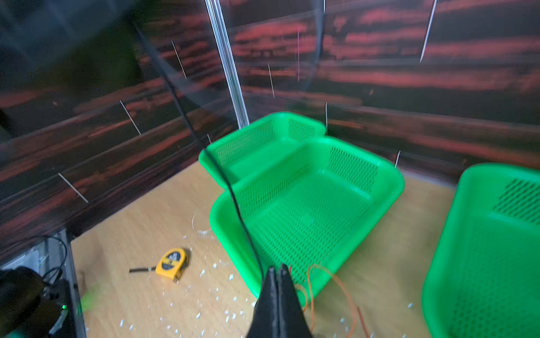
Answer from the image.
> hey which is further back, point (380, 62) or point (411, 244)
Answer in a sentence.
Of point (380, 62) and point (411, 244), the more remote from the camera is point (380, 62).
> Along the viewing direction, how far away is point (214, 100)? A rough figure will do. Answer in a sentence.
Point (214, 100) appears at a camera distance of 0.85 m.
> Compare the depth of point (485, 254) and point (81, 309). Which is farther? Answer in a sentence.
Of the pair point (485, 254) and point (81, 309), the one farther out is point (81, 309).
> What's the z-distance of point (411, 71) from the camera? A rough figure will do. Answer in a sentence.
Point (411, 71) lies at roughly 0.43 m from the camera.
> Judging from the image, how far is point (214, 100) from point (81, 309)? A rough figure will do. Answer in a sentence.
The distance from point (214, 100) to point (81, 309) is 0.73 m.
